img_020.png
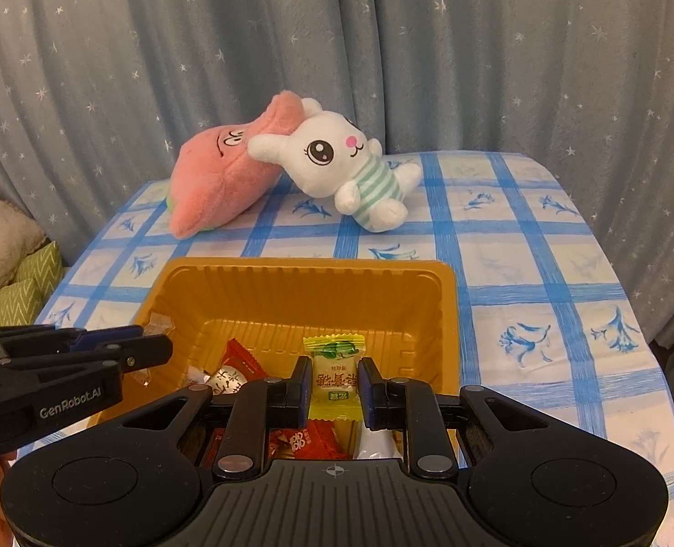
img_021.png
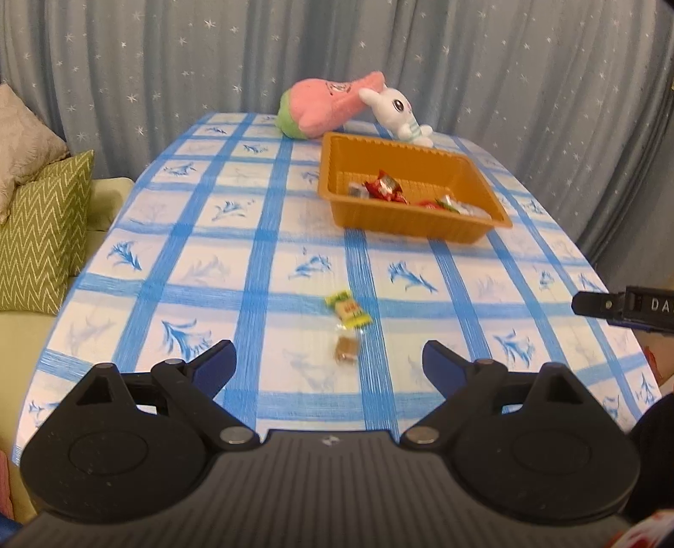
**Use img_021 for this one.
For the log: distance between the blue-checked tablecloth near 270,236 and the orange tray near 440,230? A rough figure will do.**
9 inches.

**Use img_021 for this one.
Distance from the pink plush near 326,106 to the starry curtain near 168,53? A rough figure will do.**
21 inches.

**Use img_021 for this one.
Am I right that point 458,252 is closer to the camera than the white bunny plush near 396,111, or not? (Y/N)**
Y.

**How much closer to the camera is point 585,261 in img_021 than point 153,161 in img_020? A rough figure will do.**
7 inches.

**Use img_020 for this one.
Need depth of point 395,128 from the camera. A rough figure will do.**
22 inches.

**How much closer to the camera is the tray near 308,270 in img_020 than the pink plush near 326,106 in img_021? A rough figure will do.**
12 inches.

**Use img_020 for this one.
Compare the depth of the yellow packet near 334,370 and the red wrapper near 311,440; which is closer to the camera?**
The yellow packet.

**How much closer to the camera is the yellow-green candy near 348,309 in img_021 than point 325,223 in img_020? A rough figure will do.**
5 inches.

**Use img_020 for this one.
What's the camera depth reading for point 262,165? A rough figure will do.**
15 inches.

